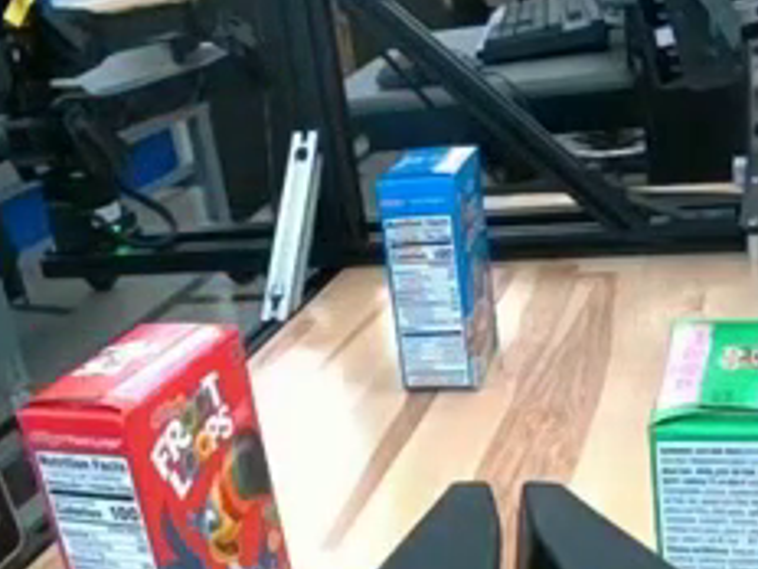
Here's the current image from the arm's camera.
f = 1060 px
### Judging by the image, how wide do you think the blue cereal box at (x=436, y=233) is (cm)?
5.5 centimeters.

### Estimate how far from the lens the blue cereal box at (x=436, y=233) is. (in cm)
55.2 centimeters.

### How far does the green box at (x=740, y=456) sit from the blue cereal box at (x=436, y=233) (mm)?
314 millimeters.

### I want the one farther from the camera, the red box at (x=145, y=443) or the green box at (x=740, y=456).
The red box.

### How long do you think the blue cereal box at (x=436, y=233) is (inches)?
5.0 inches.

